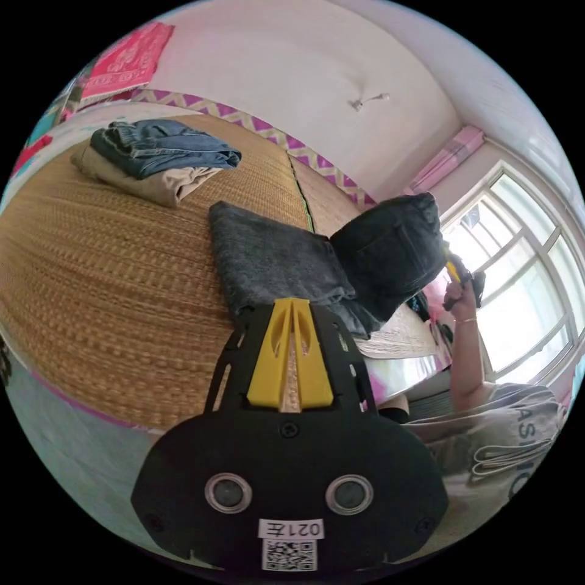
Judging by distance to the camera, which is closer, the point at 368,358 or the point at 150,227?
the point at 150,227

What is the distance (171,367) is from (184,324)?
0.077 m

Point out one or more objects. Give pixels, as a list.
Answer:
- wide woven straw mat (122, 267)
- gray jeans (273, 261)
- beige garment (153, 182)
- window (524, 267)

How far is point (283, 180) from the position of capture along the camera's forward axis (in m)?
0.966

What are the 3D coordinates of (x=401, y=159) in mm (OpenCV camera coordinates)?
(1883, -2433, 2066)

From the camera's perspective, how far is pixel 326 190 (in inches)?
67.94

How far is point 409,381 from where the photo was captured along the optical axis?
631mm

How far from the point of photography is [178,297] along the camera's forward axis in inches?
10.67

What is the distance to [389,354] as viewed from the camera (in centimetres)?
61.8

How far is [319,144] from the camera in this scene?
2.019 m

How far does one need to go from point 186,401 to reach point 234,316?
6.52 inches

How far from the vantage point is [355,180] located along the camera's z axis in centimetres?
252.8

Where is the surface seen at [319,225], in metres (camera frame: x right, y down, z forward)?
(0.138, -0.391, 0.869)

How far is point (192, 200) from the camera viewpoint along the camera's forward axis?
0.410 m

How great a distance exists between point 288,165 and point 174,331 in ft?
5.924

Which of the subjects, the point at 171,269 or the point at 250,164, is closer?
the point at 171,269

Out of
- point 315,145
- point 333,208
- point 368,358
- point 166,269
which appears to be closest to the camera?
point 166,269

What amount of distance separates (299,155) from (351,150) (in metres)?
0.874
